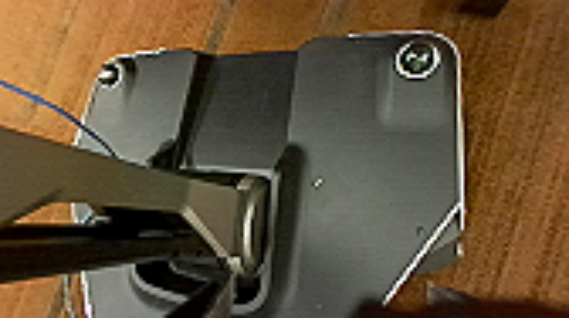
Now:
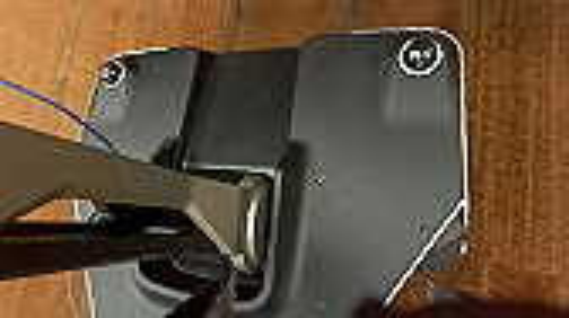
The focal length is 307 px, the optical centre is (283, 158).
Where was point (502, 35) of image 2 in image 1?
[467, 66]
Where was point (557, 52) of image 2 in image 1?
[512, 92]
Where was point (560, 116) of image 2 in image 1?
[498, 154]
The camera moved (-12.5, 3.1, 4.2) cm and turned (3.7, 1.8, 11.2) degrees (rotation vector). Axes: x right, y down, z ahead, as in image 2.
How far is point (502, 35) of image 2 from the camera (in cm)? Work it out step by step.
Match in image 1: (467, 66)
Lens distortion: small
With the camera's turn undone = (467, 66) rotated by (-3.7, -1.8, -11.2) degrees = (432, 57)
Shift in x = 432 - 502 = -70 px
Pixels from centre = 432 - 283 = 149 px
Depth = (focal length × move right - pixels from centre × move ahead) / shift = (307 × (-12.5) - 149 × 4.2) / (-70) = (-3837.5 - 625.8) / (-70) = -4463.3 / (-70) = 63.8 cm
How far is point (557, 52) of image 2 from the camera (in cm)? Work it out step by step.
Match in image 1: (512, 92)
Lens distortion: small
With the camera's turn undone = (512, 92) rotated by (-3.7, -1.8, -11.2) degrees = (479, 73)
Shift in x = 479 - 557 = -78 px
Pixels from centre = 479 - 283 = 196 px
Depth = (focal length × move right - pixels from centre × move ahead) / shift = (307 × (-12.5) - 196 × 4.2) / (-78) = (-3837.5 - 823.2) / (-78) = -4660.7 / (-78) = 59.8 cm
